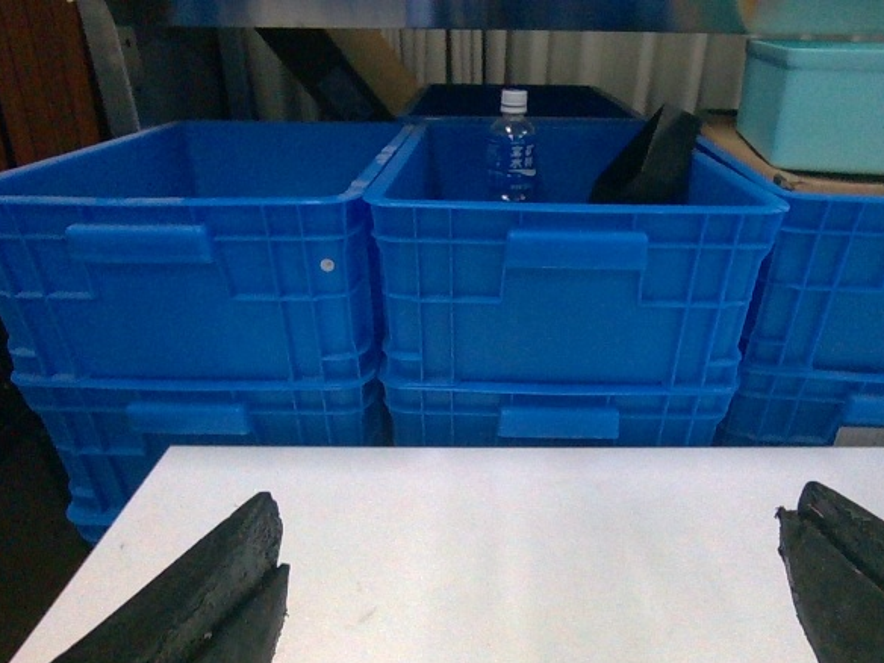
The blue crates @ column 569, row 273: how far in front of the fingers, along the direction the hand points? Measure in m. Leave out the unit.
Answer:
0.372
The blue crates @ column 569, row 273 is on the left or the right of the end effector?
Answer:
right
